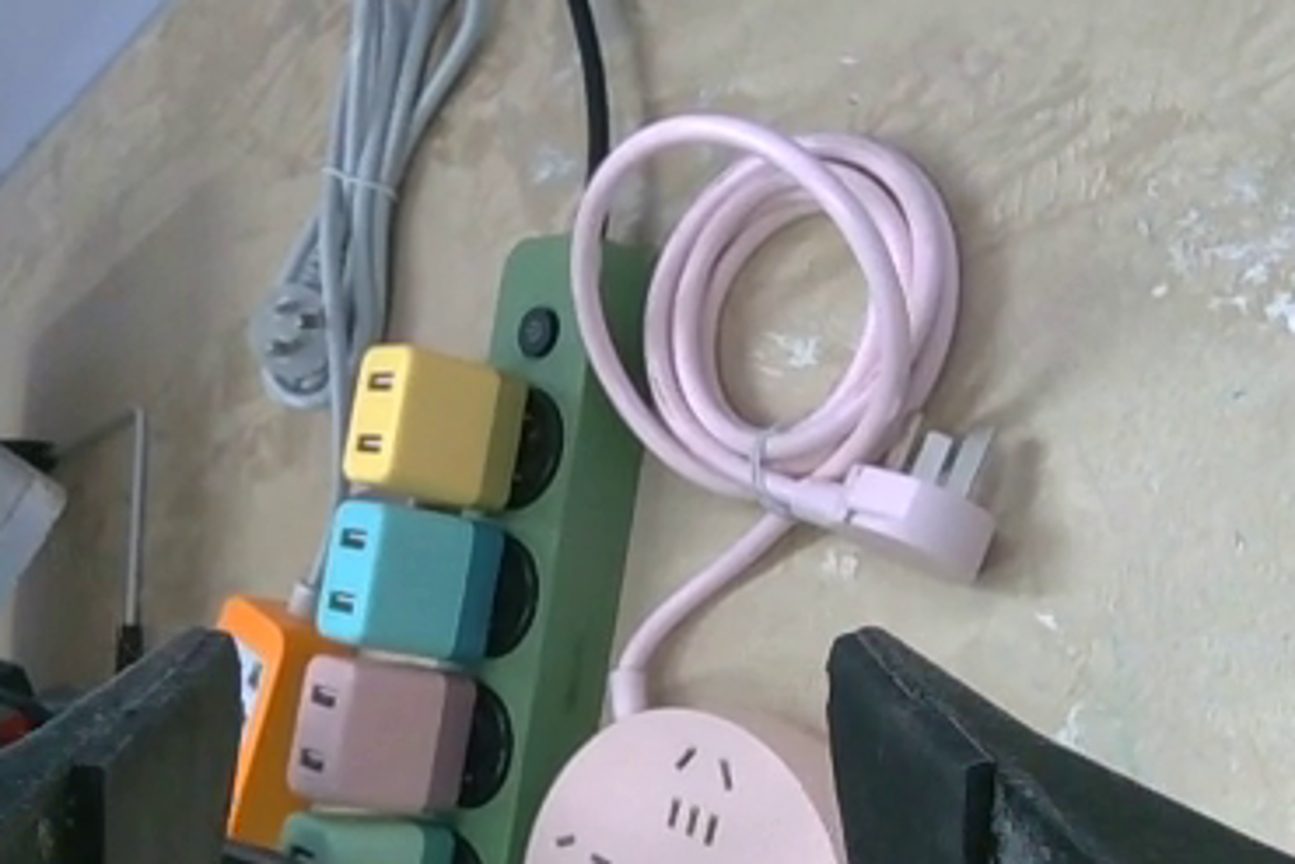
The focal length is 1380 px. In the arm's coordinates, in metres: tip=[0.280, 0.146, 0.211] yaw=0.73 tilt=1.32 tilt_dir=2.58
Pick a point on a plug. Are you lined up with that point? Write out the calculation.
Plug: at (922, 512)
Spot straight below the gripper: (1257, 784)
Offset right in the picture ≈ -0.050 m
Offset up in the picture ≈ 0.063 m
Picture right, in the arm's axes = (cos(yaw), sin(yaw)) = (cos(0.73), sin(0.73)) = (0.745, 0.667)
Picture up, in the arm's axes = (-sin(yaw), cos(yaw)) = (-0.667, 0.745)
Move = offset right · picture right + offset up · picture up = -0.050 · (0.745, 0.667) + 0.063 · (-0.667, 0.745) = (-0.079, 0.014) m
New position = tip + move = (0.280, 0.146) + (-0.079, 0.014) = (0.201, 0.160) m
Length of the move = √((-0.079)² + 0.014²) = 0.080 m
Lined up (within 0.02 m)? 0.080 ≥ 0.02, so no
